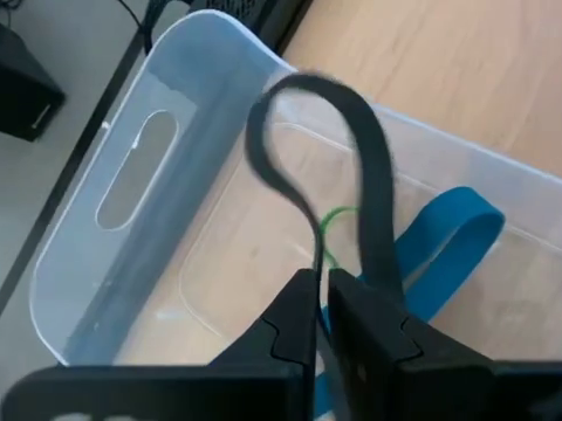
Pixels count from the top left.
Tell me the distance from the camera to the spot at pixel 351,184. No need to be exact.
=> about 187 mm
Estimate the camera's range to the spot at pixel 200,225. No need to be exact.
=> about 211 mm
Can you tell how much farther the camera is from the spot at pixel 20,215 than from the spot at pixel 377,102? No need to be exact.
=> about 1280 mm
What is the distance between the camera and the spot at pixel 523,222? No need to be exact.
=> about 160 mm
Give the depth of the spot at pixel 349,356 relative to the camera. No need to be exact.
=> about 83 mm
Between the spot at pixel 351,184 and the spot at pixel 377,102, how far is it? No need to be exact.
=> about 44 mm
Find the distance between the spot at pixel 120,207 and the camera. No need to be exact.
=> about 170 mm
